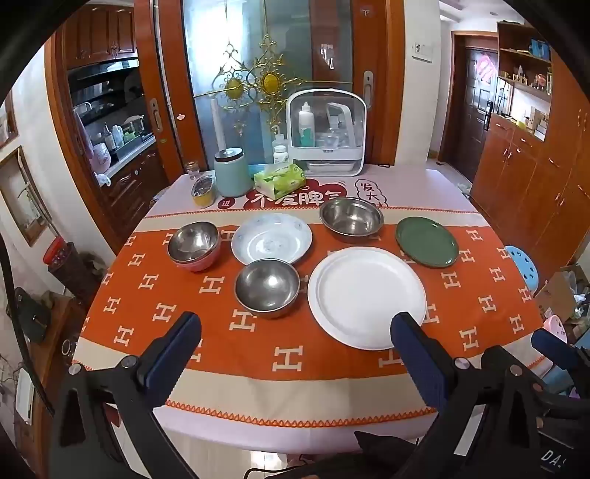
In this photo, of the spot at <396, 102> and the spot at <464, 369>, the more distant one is the spot at <396, 102>.
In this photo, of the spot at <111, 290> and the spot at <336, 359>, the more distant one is the spot at <111, 290>.
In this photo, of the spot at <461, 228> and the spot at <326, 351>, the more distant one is the spot at <461, 228>.
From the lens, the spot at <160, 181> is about 68.2 inches away.
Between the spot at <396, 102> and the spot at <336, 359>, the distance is 33.6 inches.
